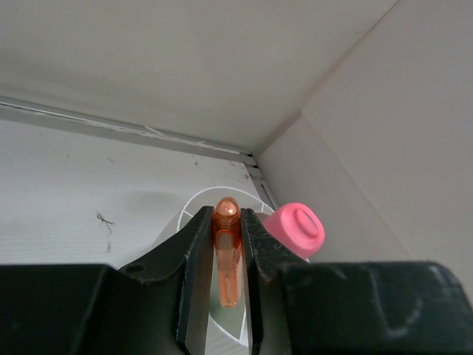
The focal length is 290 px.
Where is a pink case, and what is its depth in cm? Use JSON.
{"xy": [293, 225], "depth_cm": 20.6}
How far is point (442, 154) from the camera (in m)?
0.361
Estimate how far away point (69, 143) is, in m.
0.320
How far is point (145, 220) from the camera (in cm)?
31.9
